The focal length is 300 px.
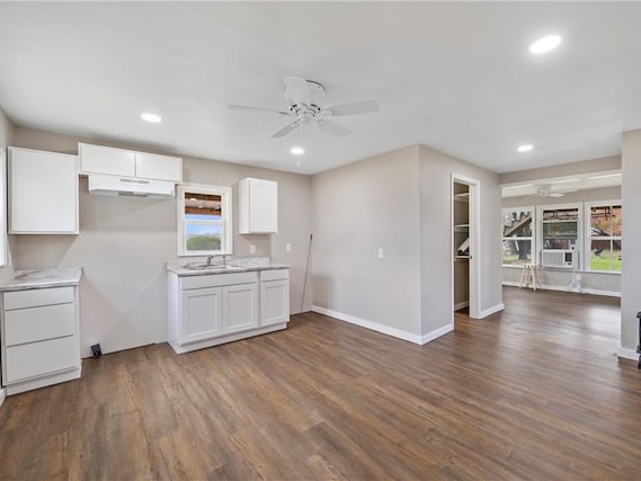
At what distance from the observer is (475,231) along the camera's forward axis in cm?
479

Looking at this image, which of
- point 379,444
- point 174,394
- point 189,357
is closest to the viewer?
point 379,444

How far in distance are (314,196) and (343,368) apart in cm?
322

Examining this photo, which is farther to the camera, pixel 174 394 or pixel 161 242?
pixel 161 242

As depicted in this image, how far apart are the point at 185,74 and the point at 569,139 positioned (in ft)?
13.6

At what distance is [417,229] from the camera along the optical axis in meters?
3.73

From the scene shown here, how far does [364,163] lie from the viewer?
14.6ft

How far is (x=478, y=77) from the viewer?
6.97 ft

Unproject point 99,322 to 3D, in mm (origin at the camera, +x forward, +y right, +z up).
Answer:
(3609, -2566, -959)

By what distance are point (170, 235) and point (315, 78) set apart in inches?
117

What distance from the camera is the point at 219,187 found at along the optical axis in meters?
4.48

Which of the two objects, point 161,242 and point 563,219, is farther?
point 563,219

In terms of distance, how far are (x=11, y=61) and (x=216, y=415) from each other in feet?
9.21

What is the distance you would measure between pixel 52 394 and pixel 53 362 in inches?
11.5

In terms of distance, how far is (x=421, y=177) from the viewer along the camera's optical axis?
12.2 ft

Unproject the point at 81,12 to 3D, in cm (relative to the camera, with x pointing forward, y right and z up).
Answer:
(161, -123, 118)

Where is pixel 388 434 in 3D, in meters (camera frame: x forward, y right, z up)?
(2.03, 0.47, -1.34)

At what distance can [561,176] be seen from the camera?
4.56 meters

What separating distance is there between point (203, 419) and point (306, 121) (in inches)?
97.2

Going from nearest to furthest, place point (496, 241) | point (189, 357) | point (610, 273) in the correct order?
point (189, 357) < point (496, 241) < point (610, 273)

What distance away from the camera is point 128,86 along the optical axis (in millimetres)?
2358

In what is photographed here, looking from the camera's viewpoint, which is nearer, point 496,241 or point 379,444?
point 379,444

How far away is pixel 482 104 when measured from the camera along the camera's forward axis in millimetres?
2556
